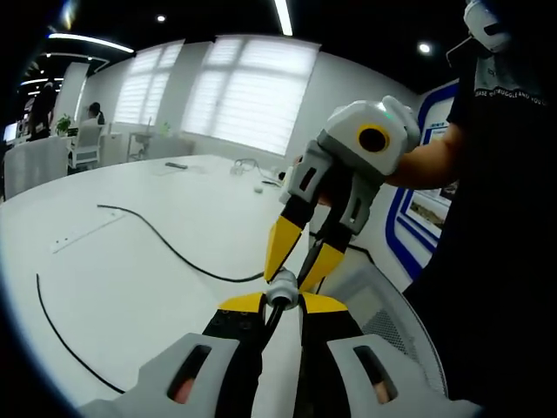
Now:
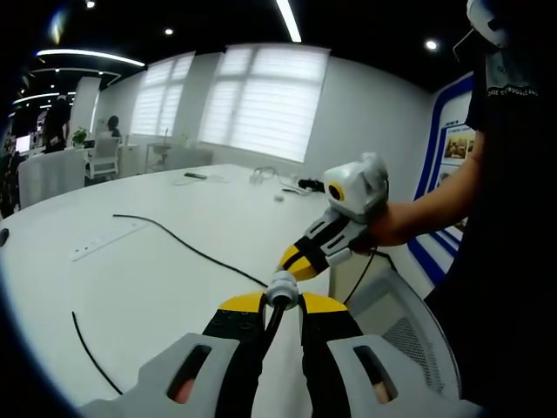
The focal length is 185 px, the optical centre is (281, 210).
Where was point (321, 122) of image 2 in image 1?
[305, 116]
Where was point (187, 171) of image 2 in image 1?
[168, 161]
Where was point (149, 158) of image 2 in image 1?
[131, 148]
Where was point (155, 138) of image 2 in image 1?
[138, 126]
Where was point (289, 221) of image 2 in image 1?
[268, 213]
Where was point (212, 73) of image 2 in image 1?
[200, 62]
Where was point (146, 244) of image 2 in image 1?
[125, 234]
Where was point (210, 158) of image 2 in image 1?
[191, 149]
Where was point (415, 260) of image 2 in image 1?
[394, 256]
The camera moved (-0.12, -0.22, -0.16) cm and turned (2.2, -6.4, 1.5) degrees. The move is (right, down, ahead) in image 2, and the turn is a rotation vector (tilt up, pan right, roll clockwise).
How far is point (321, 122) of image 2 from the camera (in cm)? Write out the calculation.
In image 1: (305, 116)
Lens distortion: too large to triangulate
Estimated depth ≈ 207.7 cm
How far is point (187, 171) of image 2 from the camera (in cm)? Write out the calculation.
In image 1: (168, 161)
Lens distortion: too large to triangulate
Estimated depth ≈ 126.7 cm
